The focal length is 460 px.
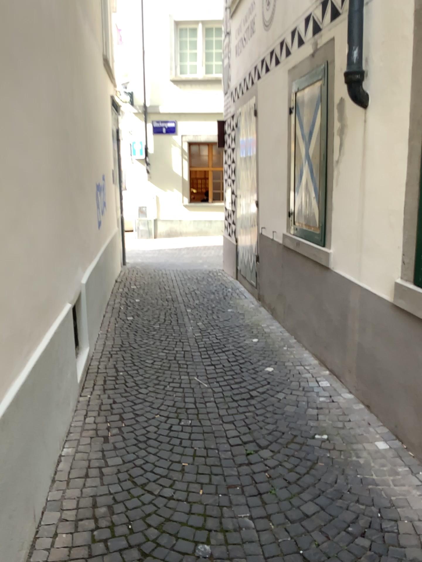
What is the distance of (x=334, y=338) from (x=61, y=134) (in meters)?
2.67

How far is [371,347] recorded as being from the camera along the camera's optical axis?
10.7ft

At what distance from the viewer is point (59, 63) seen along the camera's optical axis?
3.13m

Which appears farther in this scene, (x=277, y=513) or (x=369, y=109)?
(x=369, y=109)

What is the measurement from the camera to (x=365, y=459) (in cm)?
277

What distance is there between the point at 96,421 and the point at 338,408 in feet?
5.67

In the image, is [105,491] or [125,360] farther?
[125,360]

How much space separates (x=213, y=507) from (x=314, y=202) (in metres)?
2.85

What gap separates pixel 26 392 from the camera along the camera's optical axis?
2035 millimetres

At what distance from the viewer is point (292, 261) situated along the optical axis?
4895mm

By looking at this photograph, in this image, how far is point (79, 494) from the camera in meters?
2.43

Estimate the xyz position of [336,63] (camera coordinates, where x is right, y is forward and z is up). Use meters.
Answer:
(0.96, 3.53, 1.60)

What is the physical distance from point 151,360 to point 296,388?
1.42 metres

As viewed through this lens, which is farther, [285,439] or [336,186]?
[336,186]

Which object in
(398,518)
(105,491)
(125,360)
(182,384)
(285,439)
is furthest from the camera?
(125,360)

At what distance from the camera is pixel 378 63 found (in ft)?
9.62

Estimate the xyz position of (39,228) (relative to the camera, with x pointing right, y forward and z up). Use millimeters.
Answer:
(-902, 2459, 246)

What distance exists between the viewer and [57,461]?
267 cm

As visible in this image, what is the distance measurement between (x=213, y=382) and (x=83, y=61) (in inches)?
135

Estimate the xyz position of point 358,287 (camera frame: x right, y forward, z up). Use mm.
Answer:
(1090, 3420, -94)

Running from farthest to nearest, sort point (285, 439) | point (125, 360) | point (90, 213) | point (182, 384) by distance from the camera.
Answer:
point (90, 213) > point (125, 360) > point (182, 384) > point (285, 439)

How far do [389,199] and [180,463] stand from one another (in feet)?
6.80

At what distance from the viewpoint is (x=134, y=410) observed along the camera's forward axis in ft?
11.1
